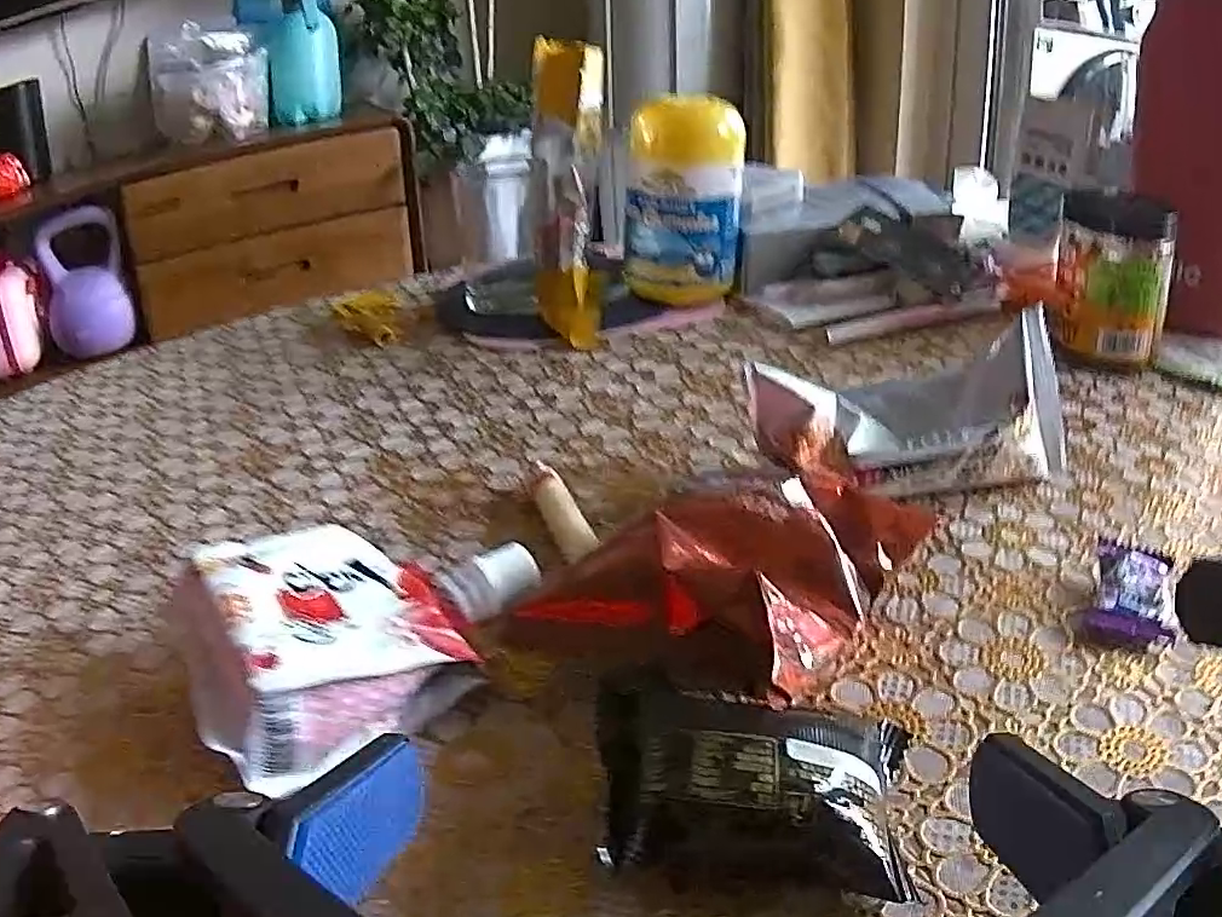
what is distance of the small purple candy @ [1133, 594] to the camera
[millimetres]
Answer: 248 millimetres
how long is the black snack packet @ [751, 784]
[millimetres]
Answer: 56 millimetres
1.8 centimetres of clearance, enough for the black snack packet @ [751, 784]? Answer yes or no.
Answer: No
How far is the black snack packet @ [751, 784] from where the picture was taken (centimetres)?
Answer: 17.2 centimetres
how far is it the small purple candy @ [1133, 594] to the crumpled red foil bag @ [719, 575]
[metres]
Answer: 0.130 metres
